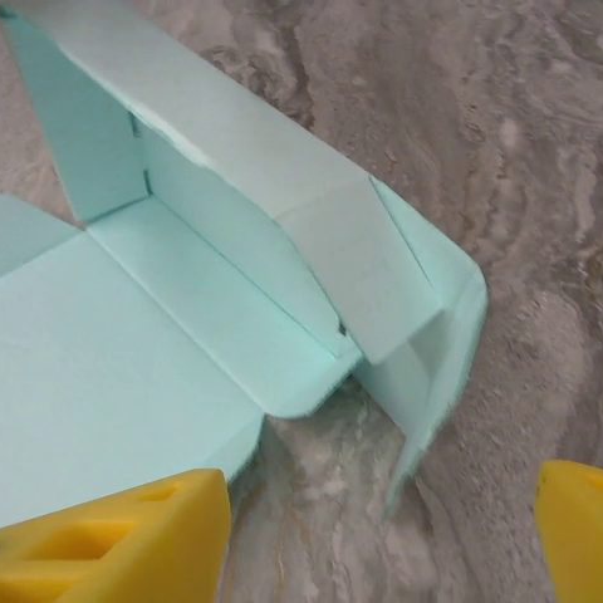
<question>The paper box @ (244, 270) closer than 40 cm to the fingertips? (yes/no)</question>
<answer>Yes</answer>
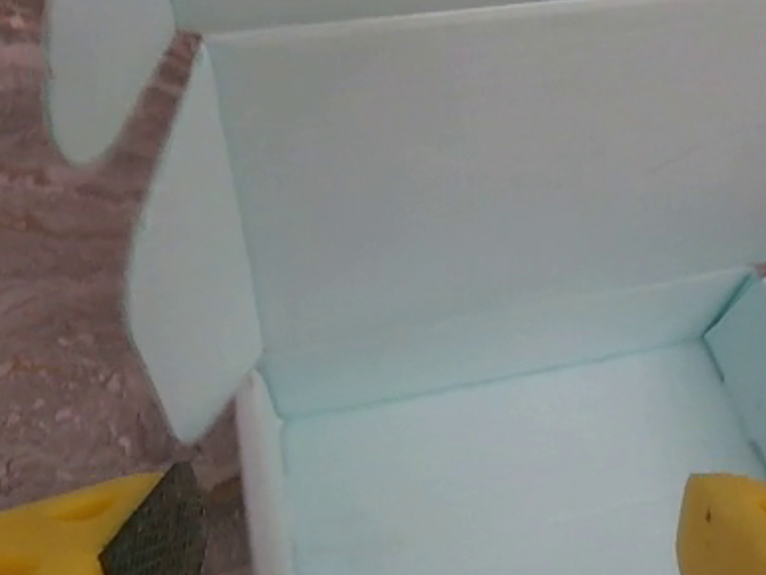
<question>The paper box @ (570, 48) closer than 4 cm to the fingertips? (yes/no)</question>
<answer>No</answer>
